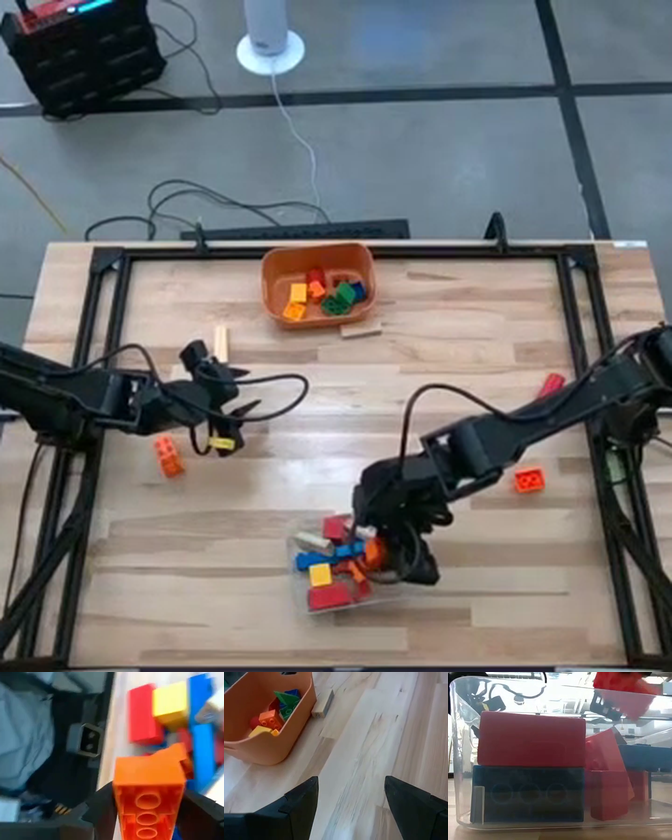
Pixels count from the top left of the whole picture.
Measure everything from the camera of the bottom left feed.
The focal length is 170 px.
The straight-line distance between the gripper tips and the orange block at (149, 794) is 30 millimetres.
